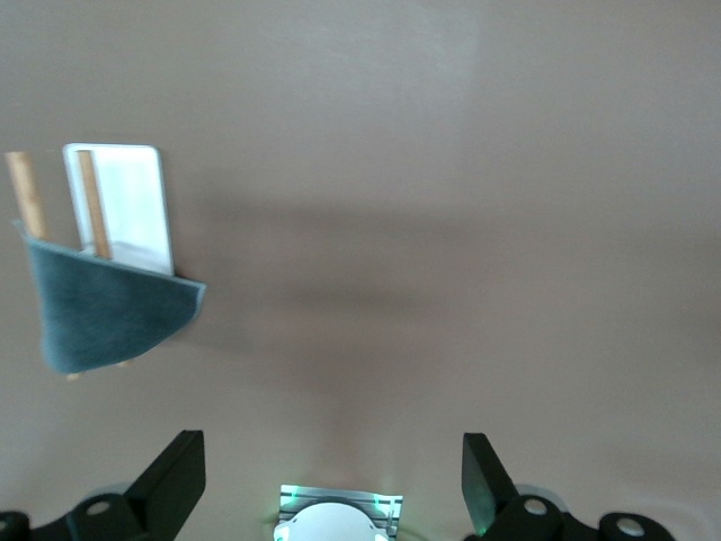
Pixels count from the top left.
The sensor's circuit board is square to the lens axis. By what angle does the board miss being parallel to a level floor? 19 degrees
